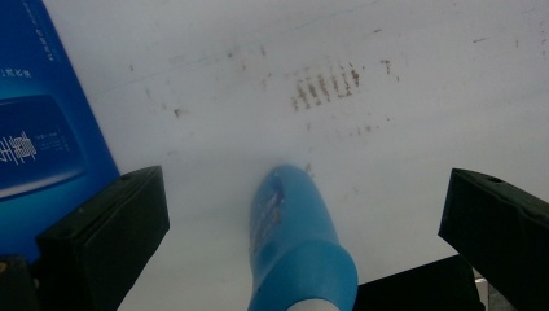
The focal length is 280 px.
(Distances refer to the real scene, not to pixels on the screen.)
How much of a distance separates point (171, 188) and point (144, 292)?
0.431 ft

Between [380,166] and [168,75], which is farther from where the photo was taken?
[380,166]

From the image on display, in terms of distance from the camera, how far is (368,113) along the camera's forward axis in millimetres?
291

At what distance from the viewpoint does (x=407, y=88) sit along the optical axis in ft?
0.943

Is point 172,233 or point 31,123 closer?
point 31,123

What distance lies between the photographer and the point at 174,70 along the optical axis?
26.9 cm

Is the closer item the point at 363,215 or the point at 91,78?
the point at 91,78

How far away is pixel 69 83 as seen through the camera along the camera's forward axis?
0.248m

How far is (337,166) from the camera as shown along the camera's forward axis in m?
0.302

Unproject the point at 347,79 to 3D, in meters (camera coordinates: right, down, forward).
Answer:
(0.073, -0.076, 0.282)

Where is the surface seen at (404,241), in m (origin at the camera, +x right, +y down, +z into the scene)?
(0.153, 0.101, 0.329)

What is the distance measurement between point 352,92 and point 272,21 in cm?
10.5

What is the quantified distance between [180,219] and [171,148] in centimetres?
7.9

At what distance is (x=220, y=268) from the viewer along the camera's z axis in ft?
1.054

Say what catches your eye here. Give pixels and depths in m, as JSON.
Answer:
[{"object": "blue bottle", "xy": [291, 239], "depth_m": 0.162}, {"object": "white sheet", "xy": [390, 117], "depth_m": 0.293}]

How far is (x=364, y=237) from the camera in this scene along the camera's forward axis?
0.324 m

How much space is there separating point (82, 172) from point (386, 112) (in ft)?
0.948

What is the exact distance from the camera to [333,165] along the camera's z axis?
301 millimetres
